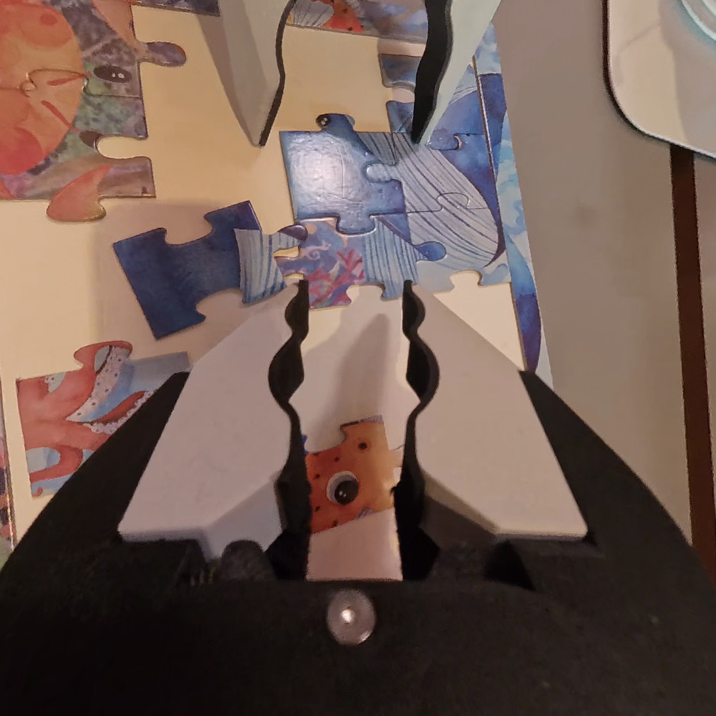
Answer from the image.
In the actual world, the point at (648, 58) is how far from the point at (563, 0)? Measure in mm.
About 58 millimeters.
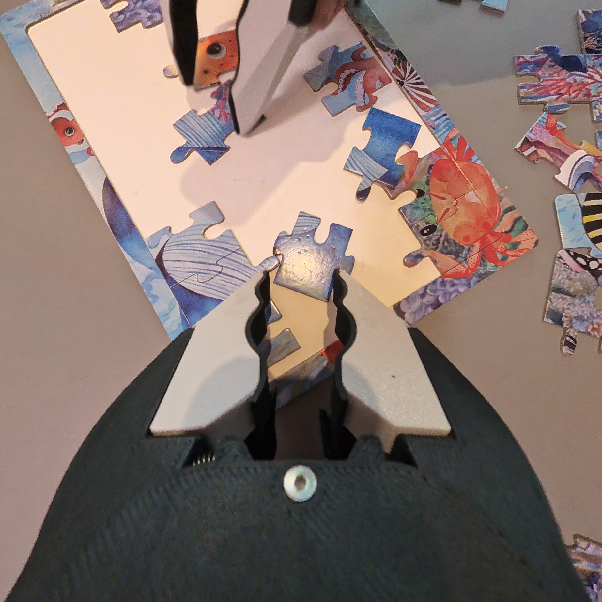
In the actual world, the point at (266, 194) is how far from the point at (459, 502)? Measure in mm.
About 160 millimeters.
